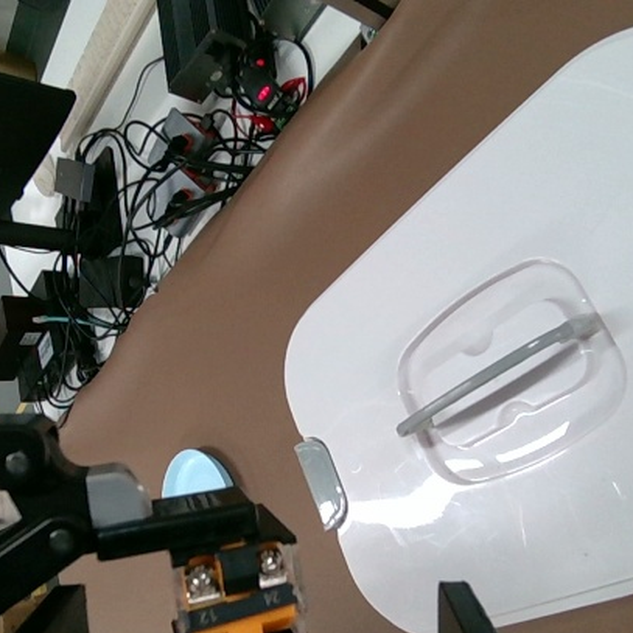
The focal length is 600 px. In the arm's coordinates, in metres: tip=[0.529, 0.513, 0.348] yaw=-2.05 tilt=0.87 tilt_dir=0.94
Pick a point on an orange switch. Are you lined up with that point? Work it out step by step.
Orange switch: at (244, 615)
Going straight down, the gripper lands at: (582, 495)
Gap right in the image ≈ 0.022 m (measured in the arm's xy plane; from this camera angle, the point appears left of the landing spot)
Gap up in the image ≈ 0.007 m (measured in the arm's xy plane; from this camera angle, the point appears below the landing spot)
Image right, in the arm's axes = (cos(yaw), sin(yaw)) = (cos(-2.05), sin(-2.05)) = (-0.461, -0.887)
Image up, in the arm's axes = (-sin(yaw), cos(yaw)) = (0.887, -0.461)
Move = gap right · image right + gap up · image up = 0.022 · (-0.461, -0.887) + 0.007 · (0.887, -0.461) = (-0.004, -0.023) m
New position = tip + move = (0.529, 0.513) + (-0.004, -0.023) = (0.525, 0.490) m
Length of the move = √((-0.004)² + (-0.023)²) = 0.023 m
Lined up (within 0.02 m)? 0.023 ≥ 0.02, so no
